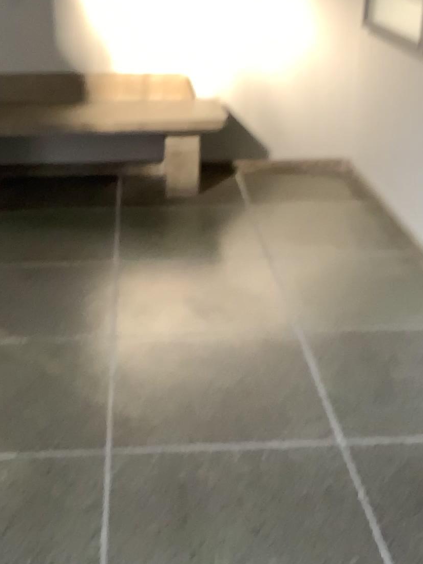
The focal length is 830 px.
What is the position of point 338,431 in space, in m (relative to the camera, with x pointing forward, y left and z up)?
(2.58, -0.38, -0.45)

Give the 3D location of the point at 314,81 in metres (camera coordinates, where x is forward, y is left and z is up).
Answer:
(4.73, -0.60, 1.16)

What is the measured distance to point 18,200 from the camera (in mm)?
4421

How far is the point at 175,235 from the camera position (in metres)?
3.99

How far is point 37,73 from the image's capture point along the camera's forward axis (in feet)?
15.0

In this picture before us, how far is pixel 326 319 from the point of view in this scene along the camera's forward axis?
10.6ft

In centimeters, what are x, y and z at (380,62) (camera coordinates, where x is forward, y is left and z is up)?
(418, -86, 112)

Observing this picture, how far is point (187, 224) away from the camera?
4.13 meters

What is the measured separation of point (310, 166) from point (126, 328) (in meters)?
2.20

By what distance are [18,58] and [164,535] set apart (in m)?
3.18

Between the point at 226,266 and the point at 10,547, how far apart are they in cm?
181

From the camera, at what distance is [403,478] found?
239cm

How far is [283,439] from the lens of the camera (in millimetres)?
2545

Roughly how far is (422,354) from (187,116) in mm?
1979

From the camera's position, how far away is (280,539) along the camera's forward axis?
2.17m

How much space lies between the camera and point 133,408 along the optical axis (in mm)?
2680

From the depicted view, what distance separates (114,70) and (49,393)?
2427 mm
